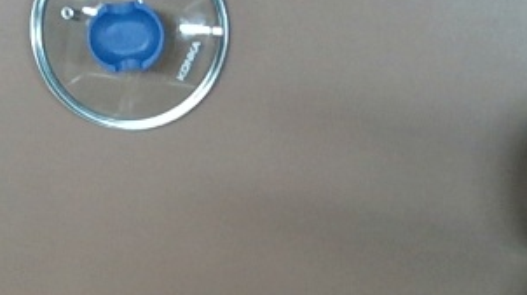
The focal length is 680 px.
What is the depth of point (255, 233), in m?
0.631
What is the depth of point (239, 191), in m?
0.623
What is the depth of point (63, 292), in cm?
64.8
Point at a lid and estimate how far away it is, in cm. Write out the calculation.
Pixel: (131, 30)
Edges: (32, 30), (227, 30)
Size in pixels = 227 - 32 = 195 px
Actual size ≈ 17.2 cm
Distance from the camera = focal length * actual size / size in pixels = 680 * 17.2 / 195 = 60.0 cm
